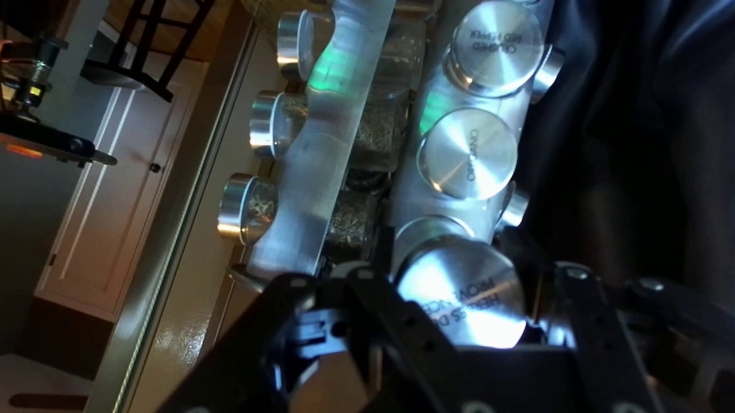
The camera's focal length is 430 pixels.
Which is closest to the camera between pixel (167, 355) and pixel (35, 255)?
pixel (167, 355)
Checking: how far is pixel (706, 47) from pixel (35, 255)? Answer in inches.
~158.6 inches
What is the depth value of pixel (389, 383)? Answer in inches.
~3.4 inches
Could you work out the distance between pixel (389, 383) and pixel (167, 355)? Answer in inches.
~30.9 inches
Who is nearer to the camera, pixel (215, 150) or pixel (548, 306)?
pixel (548, 306)
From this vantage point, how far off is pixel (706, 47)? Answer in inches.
~11.8 inches
